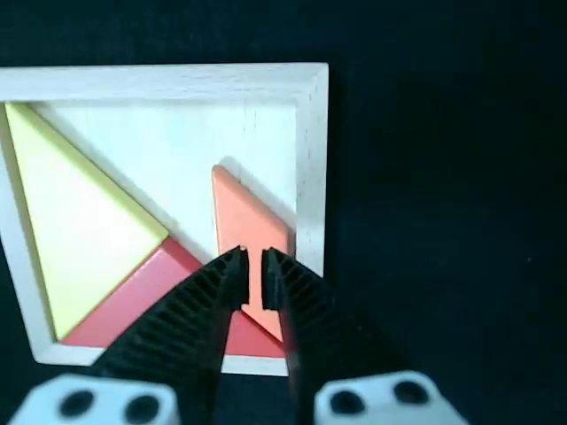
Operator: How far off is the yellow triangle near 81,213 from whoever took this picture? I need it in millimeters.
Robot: 154 mm.
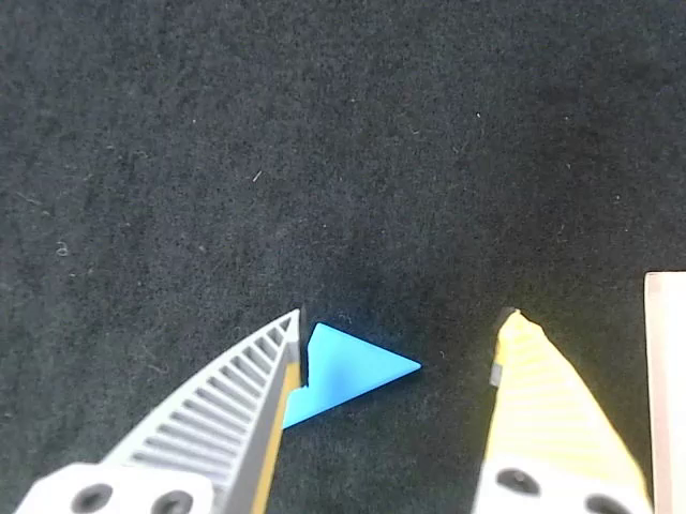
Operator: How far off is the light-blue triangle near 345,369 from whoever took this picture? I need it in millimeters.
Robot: 149 mm.
